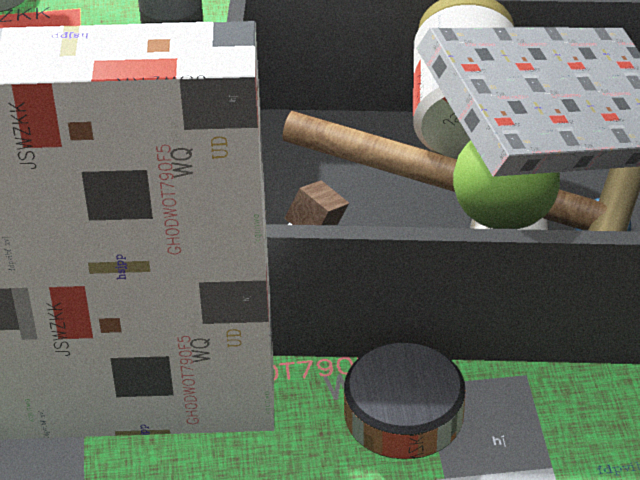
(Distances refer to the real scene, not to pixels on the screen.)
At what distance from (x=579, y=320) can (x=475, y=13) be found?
25.6cm

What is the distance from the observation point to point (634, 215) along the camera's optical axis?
129.2 centimetres

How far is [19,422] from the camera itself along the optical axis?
1124mm

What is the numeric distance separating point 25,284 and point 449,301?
0.302 m

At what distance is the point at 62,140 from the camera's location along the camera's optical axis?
37.46 inches

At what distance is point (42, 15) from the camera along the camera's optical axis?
4.961 feet

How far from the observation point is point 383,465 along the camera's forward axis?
1114 millimetres

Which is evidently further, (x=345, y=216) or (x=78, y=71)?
(x=345, y=216)

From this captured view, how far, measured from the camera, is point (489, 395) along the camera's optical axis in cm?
115.9

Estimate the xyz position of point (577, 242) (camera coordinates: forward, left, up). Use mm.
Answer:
(1100, -176, -2)

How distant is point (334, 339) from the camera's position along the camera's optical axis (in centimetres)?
117.6

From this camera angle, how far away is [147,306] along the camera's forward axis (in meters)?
1.049

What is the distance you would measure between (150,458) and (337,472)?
131mm

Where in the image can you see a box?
(541, 95)

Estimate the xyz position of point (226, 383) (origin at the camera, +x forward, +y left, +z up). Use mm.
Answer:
(1102, 64, -98)

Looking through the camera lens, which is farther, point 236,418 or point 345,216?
point 345,216

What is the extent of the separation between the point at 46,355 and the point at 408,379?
9.84 inches
